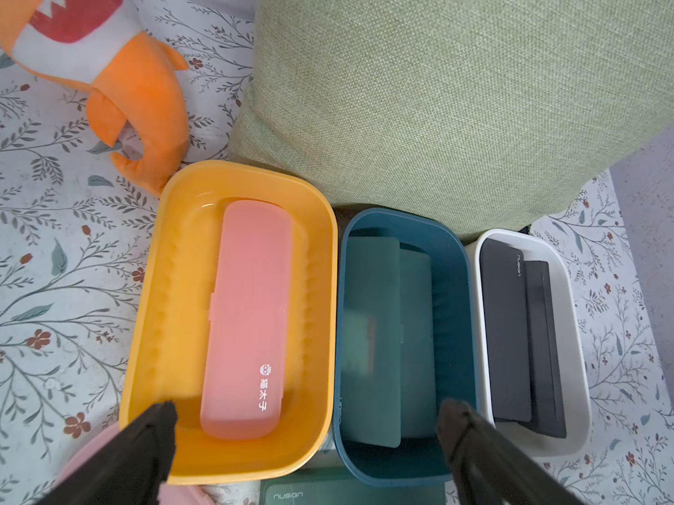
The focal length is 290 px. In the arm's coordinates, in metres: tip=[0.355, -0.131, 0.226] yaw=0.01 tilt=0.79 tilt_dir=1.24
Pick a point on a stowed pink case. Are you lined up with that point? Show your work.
Stowed pink case: pixel (249, 321)
Spot straight below the gripper: (248, 366)
Error right in the picture ≈ -0.002 m
Error up in the picture ≈ 0.039 m
Picture right, in the arm's axes = (cos(yaw), sin(yaw)) = (cos(0.01), sin(0.01)) = (1.000, 0.010)
Picture up, in the arm's axes = (-sin(yaw), cos(yaw)) = (-0.010, 1.000)
Move = error right * picture right + error up * picture up = -0.002 * (1.000, 0.010) + 0.039 * (-0.010, 1.000) = (-0.002, 0.039) m
Target = tip + move = (0.355, -0.131) + (-0.002, 0.039) = (0.353, -0.092) m
Distance to move = sqrt((-0.002)^2 + 0.039^2) = 0.039 m
Lined up (within 0.02 m)? 0.039 >= 0.02, so no
